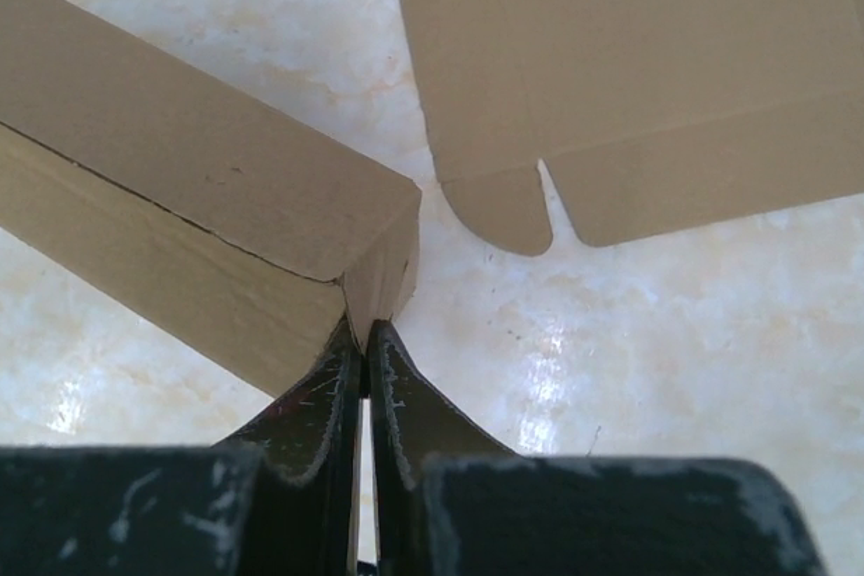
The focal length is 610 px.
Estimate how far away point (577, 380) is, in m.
0.336
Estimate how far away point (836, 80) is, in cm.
33.2
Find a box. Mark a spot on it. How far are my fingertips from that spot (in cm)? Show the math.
Where the fingertips would meet: pixel (367, 334), depth ≈ 14.9 cm
Box: pixel (228, 222), depth ≈ 14.1 cm
Forward = object depth − fingertip depth = 14.1 − 14.9 = -0.8 cm
Right of the fingertips ≈ -3.2 cm
Down from the fingertips ≈ -2.7 cm
Straight-line distance = √(forward² + right² + down²) = √((-0.8)² + (-3.2)² + (-2.7)²) = 4.3 cm
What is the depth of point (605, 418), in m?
0.333
